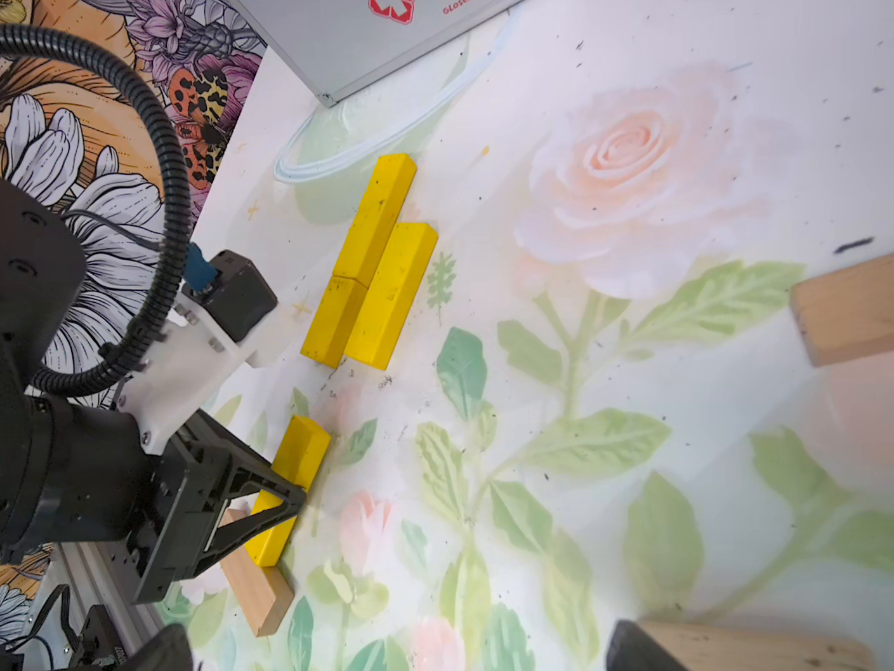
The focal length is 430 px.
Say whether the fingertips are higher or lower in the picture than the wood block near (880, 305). Lower
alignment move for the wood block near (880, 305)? 0.151 metres right, then 0.052 metres up
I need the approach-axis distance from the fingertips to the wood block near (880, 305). Roughly 0.070 metres
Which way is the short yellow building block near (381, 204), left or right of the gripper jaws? Left
